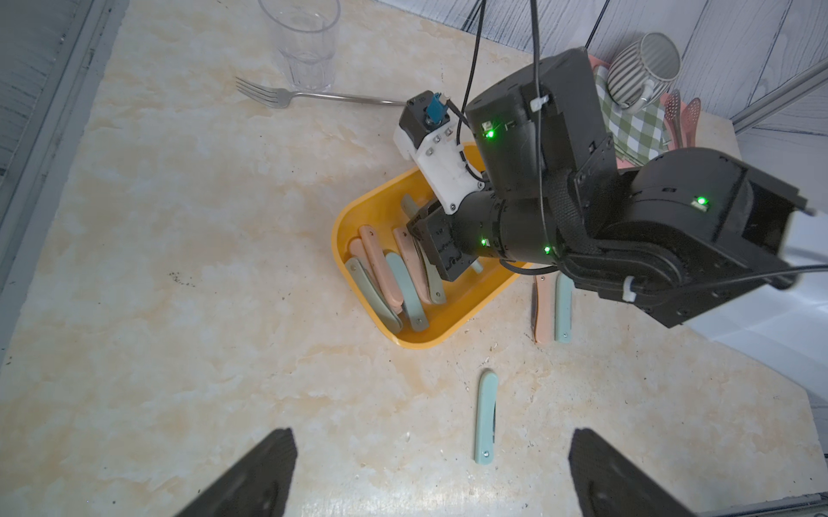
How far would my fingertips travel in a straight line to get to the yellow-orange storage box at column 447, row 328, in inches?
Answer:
7.8 in
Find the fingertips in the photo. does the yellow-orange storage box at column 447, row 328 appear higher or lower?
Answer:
higher
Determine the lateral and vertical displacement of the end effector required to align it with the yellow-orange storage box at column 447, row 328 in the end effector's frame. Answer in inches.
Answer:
right 1.1 in and down 3.7 in
